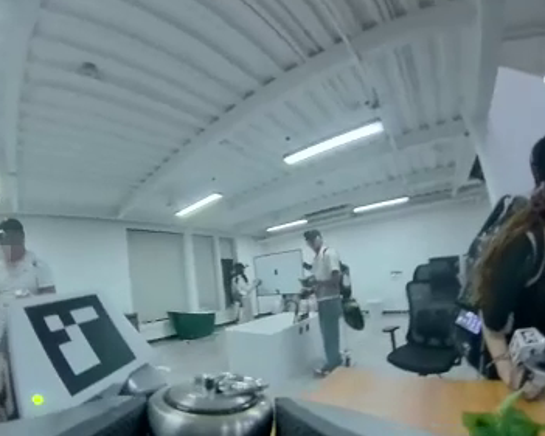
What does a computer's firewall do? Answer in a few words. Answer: Blocks unwanted network traffic
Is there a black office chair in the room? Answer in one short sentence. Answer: Yes, there is a black office chair in the room.
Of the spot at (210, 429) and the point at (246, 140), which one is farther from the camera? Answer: point at (246, 140)
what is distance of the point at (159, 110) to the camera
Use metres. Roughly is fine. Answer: 2.3
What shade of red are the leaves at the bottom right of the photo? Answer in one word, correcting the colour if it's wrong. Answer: Green
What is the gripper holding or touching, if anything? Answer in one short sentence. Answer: A round, shiny metal object sits between the two dark jaws at the bottom, but it's unclear whether they are touching it.
